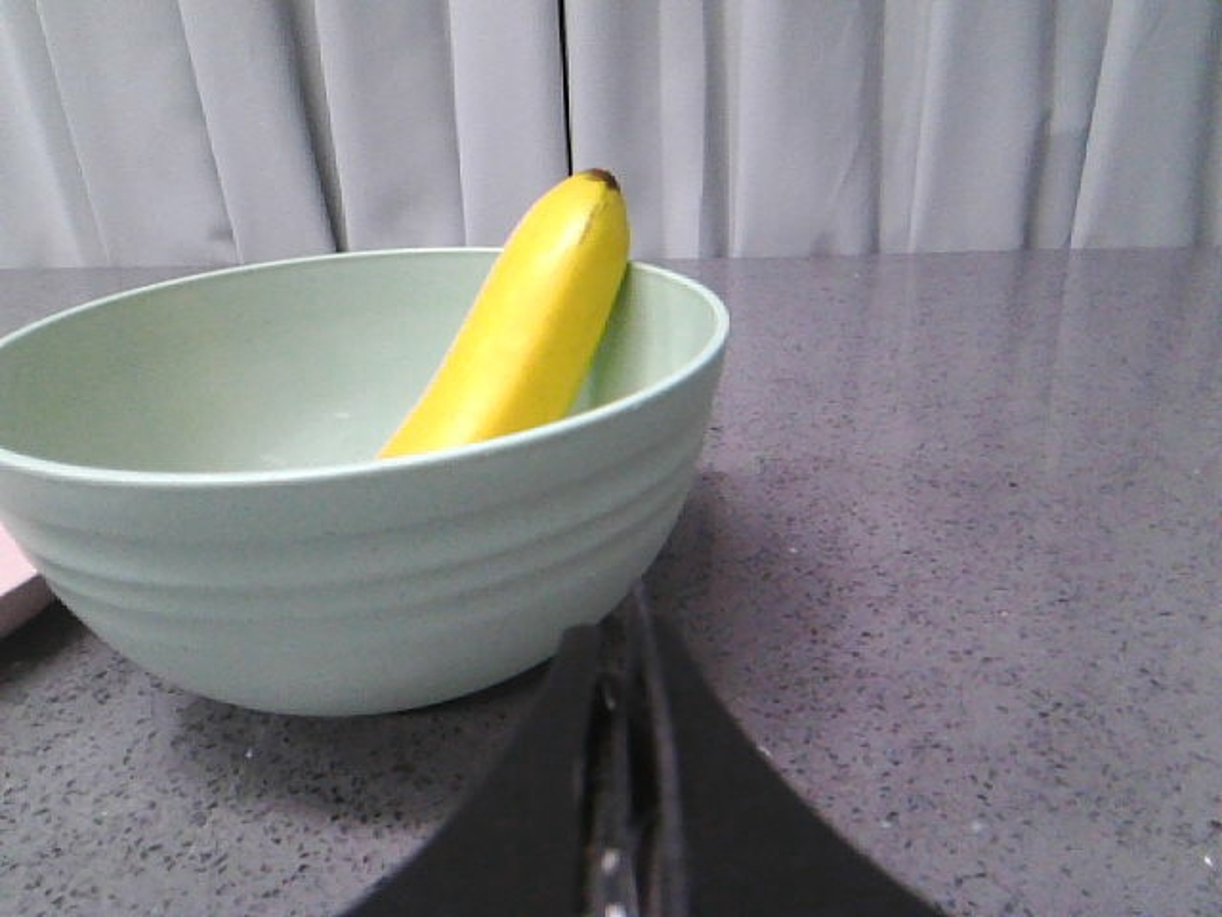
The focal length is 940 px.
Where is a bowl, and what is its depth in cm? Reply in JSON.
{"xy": [197, 495], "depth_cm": 17.1}
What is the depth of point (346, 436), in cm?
34.6
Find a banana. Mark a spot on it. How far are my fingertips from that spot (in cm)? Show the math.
Where the fingertips would meet: pixel (629, 694), depth ≈ 11.7 cm
Banana: pixel (510, 373), depth ≈ 28.7 cm
Forward = object depth - fingertip depth = 28.7 - 11.7 = 17.0 cm
Right of the fingertips ≈ -3.2 cm
Down from the fingertips ≈ -5.1 cm
Straight-line distance = √(forward² + right² + down²) = √(17.0² + (-3.2)² + (-5.1)²) = 18.0 cm
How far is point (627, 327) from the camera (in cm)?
31.9
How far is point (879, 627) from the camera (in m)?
0.283
